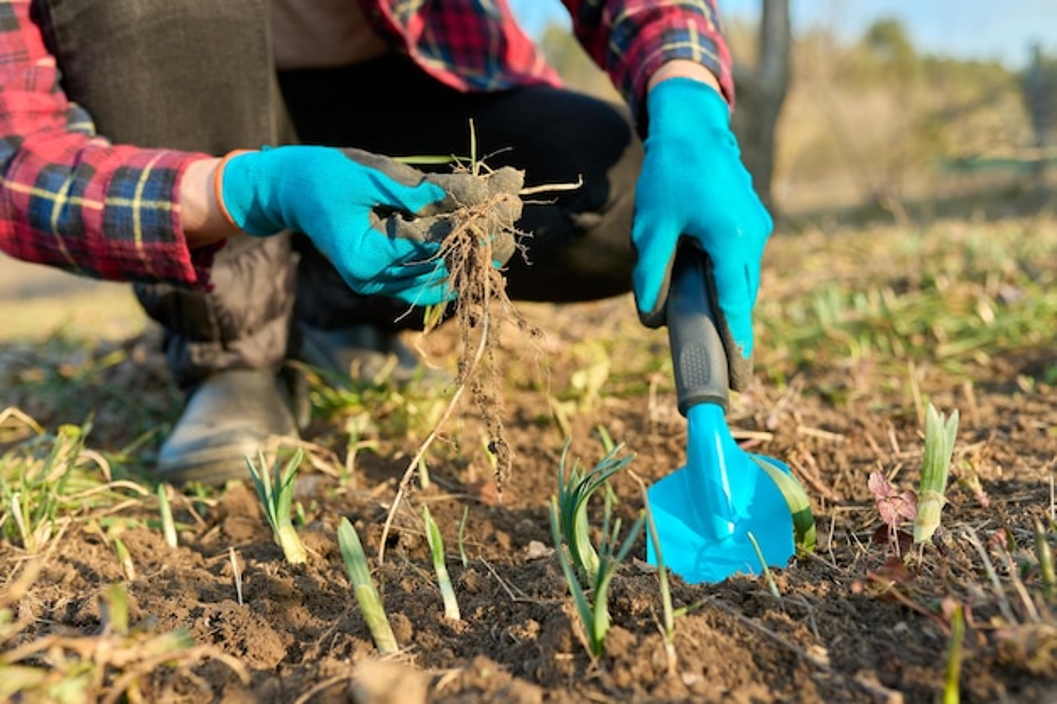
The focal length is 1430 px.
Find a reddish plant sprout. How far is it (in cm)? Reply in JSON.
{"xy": [892, 505], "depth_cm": 97.3}
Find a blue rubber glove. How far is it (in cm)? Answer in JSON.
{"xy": [699, 213], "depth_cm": 107.3}
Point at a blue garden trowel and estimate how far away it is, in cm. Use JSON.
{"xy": [718, 470], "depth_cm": 104.1}
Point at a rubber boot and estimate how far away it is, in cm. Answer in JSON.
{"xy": [225, 427], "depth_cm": 128.0}
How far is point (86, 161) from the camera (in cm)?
111.1
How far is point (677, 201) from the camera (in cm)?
107.7
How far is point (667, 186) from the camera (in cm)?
108.3
